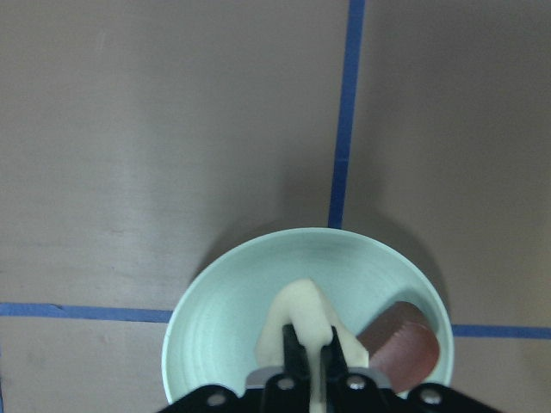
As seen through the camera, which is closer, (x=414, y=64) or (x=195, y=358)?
(x=414, y=64)

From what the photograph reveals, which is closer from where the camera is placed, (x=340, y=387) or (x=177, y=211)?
(x=340, y=387)

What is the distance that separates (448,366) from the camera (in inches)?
10.86

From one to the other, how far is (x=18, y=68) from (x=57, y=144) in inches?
2.01

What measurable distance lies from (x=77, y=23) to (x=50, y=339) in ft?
0.72

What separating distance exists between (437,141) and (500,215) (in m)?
0.07

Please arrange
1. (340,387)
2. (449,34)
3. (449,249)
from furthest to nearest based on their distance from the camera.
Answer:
1. (449,249)
2. (449,34)
3. (340,387)

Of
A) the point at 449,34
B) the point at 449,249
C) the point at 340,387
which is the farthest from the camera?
the point at 449,249

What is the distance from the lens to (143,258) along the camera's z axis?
27.8 cm

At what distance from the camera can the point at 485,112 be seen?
264 mm

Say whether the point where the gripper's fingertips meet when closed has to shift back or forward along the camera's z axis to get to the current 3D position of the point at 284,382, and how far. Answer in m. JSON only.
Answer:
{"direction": "back", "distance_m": 0.047}

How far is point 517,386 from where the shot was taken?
0.31 meters

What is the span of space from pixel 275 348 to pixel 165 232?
14.6cm

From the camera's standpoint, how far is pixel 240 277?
275mm

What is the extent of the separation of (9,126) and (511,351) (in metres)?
0.39

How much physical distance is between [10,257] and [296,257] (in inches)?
7.80

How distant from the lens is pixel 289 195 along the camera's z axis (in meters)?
0.27

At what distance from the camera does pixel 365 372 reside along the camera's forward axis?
12.1cm

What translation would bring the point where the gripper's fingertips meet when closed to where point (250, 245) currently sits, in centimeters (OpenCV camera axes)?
(-3.0, -3.3, 9.0)

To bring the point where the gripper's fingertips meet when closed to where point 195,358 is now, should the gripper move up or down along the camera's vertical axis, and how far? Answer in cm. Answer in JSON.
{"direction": "down", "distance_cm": 5.1}

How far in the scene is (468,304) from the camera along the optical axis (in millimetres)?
294

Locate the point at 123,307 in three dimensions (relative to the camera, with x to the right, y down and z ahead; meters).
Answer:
(-0.112, 0.073, 0.285)

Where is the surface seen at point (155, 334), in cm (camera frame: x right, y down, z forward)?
(-9.0, 9.4, 29.0)

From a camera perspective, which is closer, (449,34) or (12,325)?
(449,34)

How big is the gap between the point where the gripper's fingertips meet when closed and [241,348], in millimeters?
144

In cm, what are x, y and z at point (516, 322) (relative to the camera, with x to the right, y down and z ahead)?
(17.8, 8.8, 29.8)

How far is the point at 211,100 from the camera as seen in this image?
25.7 centimetres
